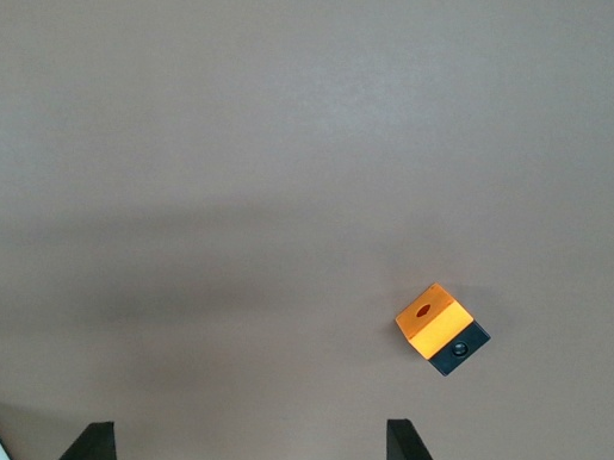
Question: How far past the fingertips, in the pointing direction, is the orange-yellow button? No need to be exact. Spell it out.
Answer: Thirty-five centimetres

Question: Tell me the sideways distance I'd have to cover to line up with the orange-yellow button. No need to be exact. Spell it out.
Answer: Right: nineteen centimetres

